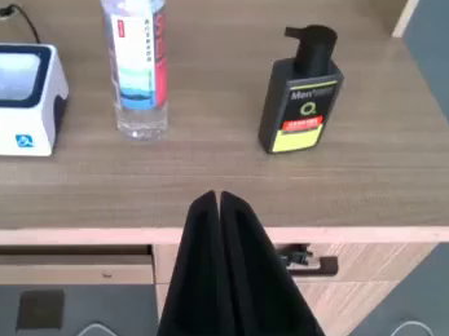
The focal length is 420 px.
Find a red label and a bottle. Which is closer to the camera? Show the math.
Red label: at (302, 124), depth: about 46.0 cm
Bottle: at (307, 78), depth: about 41.2 cm
Compare the depths: 41.2 < 46.0
Closer to the camera: bottle
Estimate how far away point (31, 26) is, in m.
0.594
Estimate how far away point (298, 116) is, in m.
0.448
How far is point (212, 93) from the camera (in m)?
0.549
